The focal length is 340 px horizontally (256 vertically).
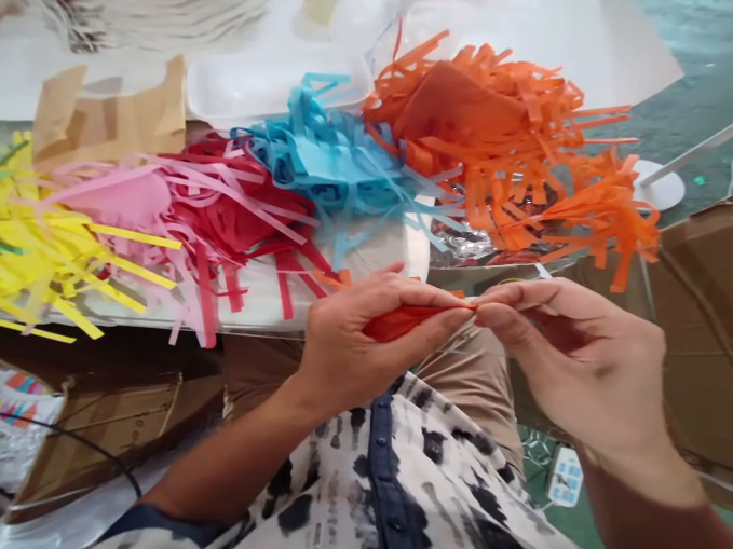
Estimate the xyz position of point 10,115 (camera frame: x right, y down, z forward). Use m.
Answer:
(-0.458, -0.271, 0.396)

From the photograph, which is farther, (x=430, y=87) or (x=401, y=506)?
(x=430, y=87)

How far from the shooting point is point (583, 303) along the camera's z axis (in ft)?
0.623

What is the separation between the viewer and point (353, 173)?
34.2 centimetres

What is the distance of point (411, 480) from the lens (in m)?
0.335

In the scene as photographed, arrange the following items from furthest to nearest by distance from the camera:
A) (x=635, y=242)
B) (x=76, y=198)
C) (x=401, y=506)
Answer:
(x=635, y=242) > (x=76, y=198) > (x=401, y=506)

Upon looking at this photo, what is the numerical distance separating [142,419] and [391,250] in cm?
56.5

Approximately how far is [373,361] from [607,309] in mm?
126

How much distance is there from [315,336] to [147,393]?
53.2 cm

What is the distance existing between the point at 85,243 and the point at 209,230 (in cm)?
14.1

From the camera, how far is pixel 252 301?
1.115 ft

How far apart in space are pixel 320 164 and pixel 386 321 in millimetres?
219

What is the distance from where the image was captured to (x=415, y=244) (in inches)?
15.55

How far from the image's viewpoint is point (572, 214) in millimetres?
367

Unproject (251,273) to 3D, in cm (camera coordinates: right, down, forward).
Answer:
(-12.3, -0.1, 34.9)

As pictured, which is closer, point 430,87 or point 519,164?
point 430,87

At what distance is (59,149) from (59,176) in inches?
2.29

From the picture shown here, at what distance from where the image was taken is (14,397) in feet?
2.318

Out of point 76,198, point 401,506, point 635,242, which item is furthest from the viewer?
point 635,242

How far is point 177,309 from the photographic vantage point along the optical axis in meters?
0.329

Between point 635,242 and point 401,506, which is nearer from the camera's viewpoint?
point 401,506

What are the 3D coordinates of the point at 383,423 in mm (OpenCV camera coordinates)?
(20, 257, 441)

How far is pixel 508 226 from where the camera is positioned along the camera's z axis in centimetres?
36.9
